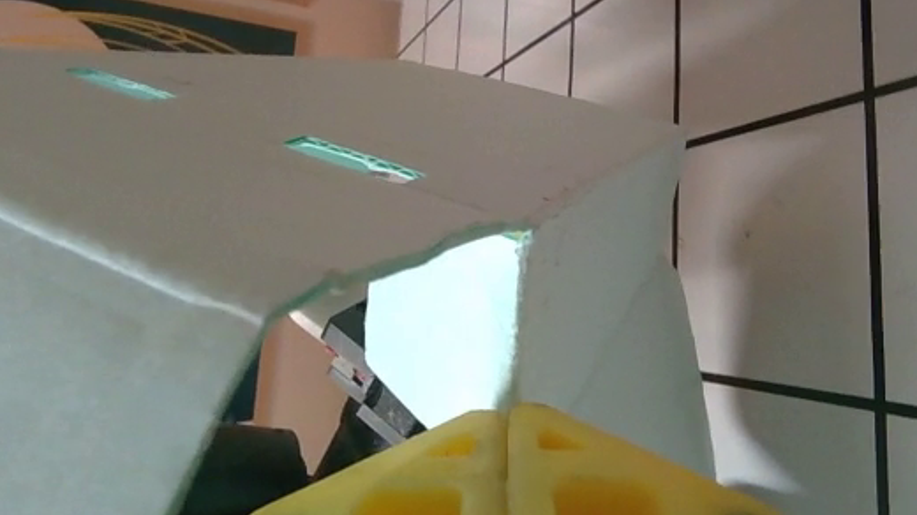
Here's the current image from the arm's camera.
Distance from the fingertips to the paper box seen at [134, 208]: 5.5 cm.
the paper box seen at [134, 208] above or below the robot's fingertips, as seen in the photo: Above.
